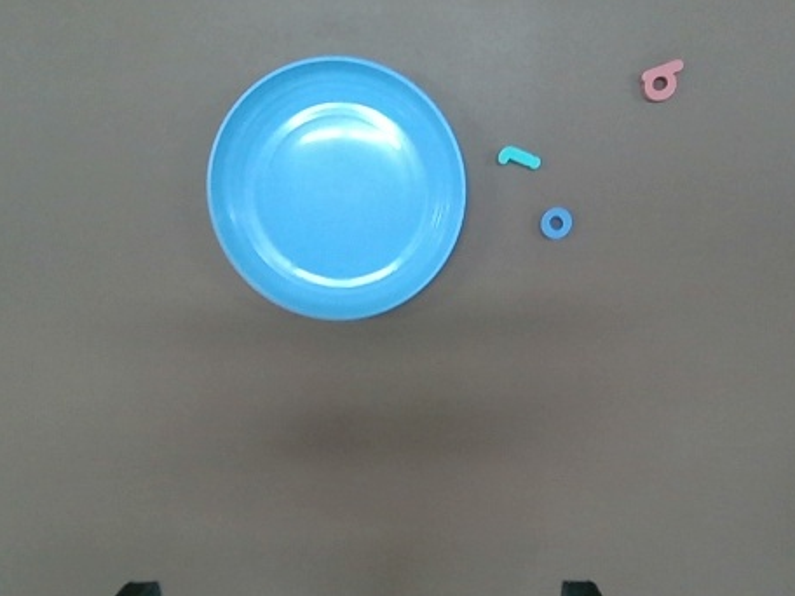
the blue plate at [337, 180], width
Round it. about 20 cm
